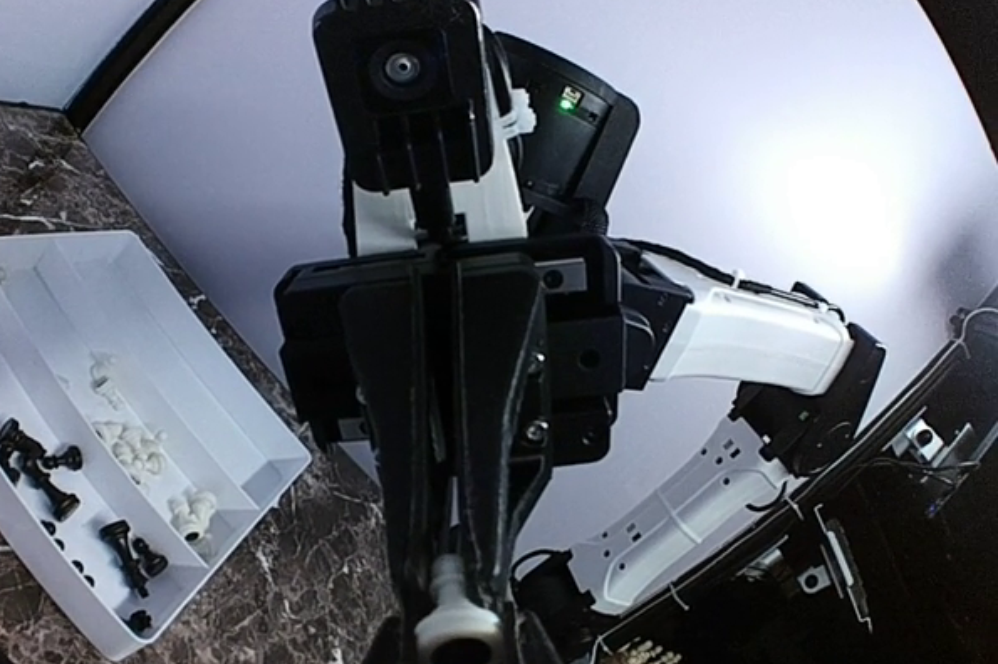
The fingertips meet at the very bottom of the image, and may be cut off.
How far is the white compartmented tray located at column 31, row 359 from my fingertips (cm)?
My estimate: 32.9 centimetres.
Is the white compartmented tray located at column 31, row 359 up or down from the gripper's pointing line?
Move down.
